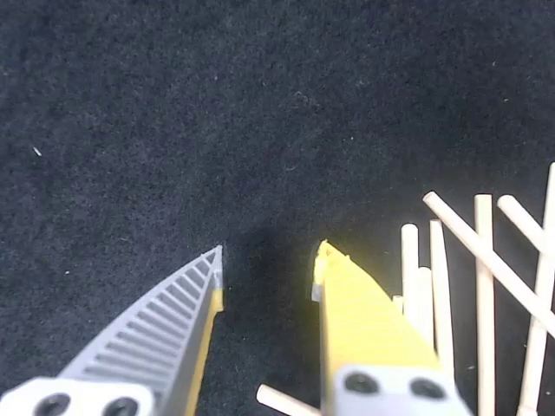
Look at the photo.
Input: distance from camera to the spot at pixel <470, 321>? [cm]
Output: 15.1 cm.
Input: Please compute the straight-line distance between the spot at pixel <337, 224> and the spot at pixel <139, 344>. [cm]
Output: 8.4 cm.
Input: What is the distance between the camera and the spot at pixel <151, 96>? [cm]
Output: 13.9 cm.
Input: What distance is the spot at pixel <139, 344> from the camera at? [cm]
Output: 8.6 cm.
